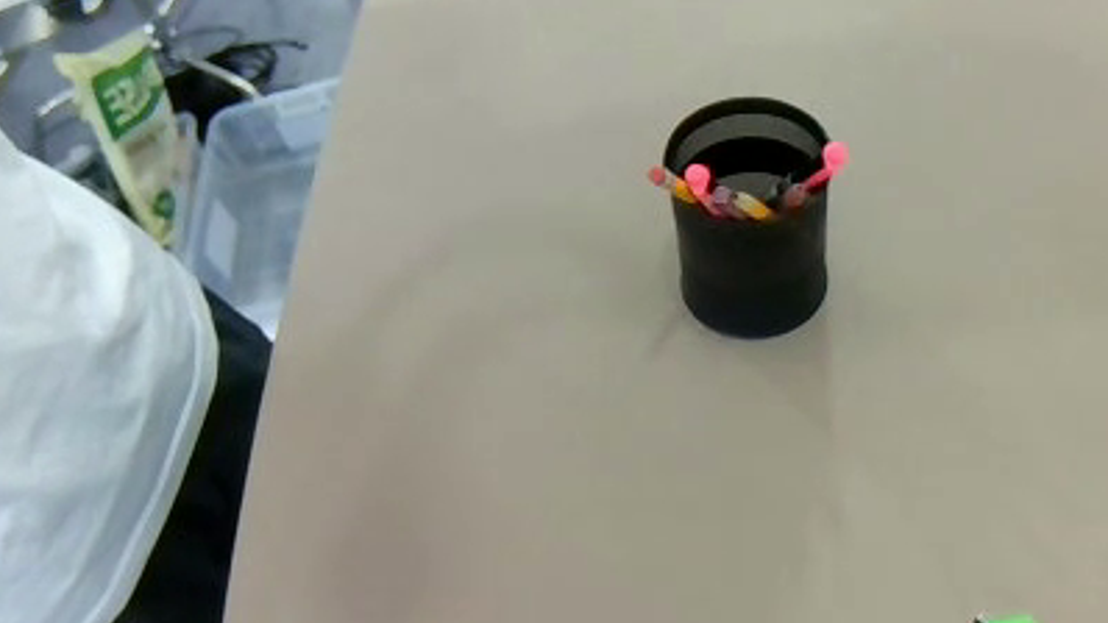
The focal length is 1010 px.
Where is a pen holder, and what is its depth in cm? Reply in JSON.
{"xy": [753, 273], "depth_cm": 49.0}
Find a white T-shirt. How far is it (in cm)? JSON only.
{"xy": [4, 357], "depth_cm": 50.3}
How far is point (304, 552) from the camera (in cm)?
50.0
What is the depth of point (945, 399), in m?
0.513
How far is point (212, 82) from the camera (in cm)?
199.8
